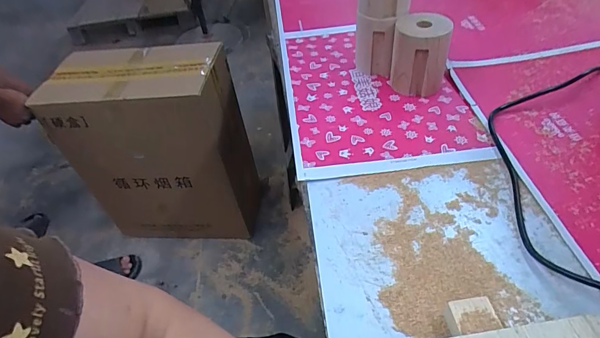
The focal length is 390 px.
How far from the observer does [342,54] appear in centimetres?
72.0

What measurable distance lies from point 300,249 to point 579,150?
0.86 meters

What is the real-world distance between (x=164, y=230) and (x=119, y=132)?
1.372 ft

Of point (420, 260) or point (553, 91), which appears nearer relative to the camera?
point (420, 260)

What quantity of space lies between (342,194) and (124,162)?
2.537 feet

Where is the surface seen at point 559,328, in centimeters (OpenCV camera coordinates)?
(21.1, 12.9, 31.5)

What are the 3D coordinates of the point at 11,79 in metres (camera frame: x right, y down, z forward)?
(-0.834, -0.258, 1.107)

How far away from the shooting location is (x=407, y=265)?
15.75 inches

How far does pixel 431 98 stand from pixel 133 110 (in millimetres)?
695

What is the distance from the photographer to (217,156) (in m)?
1.03

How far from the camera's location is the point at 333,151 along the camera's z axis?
0.53m

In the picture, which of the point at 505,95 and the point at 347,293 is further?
the point at 505,95

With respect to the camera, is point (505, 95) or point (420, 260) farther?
point (505, 95)

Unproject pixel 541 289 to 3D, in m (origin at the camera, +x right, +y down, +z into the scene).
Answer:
(0.232, 0.116, 0.374)

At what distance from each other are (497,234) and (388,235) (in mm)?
115

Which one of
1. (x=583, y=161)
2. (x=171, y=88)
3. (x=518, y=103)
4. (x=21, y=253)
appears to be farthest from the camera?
(x=171, y=88)

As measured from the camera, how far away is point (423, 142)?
53.3 cm

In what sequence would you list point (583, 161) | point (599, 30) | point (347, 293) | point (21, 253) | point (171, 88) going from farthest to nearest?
point (171, 88)
point (599, 30)
point (583, 161)
point (347, 293)
point (21, 253)

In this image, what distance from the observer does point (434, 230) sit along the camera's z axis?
43.0 centimetres

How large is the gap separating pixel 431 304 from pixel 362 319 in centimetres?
6.6

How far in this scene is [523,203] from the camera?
17.62 inches

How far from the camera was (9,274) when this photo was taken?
0.19 m

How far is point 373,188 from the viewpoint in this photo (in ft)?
1.57
